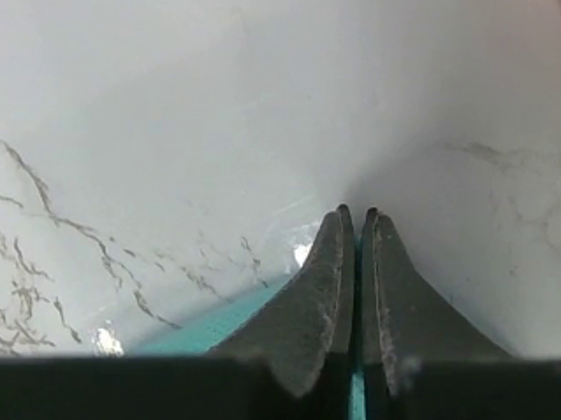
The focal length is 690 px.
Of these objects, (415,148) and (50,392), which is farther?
(415,148)

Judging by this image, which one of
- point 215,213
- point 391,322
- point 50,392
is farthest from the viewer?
point 215,213

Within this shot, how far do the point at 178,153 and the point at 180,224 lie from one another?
1.7cm

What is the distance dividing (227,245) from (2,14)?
0.079 m

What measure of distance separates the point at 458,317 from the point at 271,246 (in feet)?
0.251

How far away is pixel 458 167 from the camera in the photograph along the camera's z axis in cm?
14.4

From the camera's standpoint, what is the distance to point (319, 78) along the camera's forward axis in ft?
0.492

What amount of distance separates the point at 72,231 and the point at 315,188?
0.064 metres

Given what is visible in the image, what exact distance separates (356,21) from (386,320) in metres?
0.077

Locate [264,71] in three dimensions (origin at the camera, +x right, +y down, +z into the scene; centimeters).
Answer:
(-0.3, -3.1, 15.4)

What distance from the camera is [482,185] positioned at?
0.143 m

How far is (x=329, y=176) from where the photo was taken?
0.154 metres

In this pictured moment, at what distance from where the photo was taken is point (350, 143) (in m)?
0.151

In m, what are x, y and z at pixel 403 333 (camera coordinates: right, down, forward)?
(0.015, 0.015, 0.086)

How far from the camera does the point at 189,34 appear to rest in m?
0.158

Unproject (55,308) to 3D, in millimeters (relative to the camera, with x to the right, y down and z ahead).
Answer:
(-56, 24, 185)

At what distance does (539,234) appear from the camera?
14.2cm

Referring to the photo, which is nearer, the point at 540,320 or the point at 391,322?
the point at 391,322

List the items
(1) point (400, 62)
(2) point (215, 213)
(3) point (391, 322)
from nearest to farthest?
(3) point (391, 322) < (1) point (400, 62) < (2) point (215, 213)

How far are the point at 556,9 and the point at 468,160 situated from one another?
0.119 ft

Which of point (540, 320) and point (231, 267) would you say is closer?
point (540, 320)

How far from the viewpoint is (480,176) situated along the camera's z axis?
0.143 metres

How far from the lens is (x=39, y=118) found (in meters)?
0.175
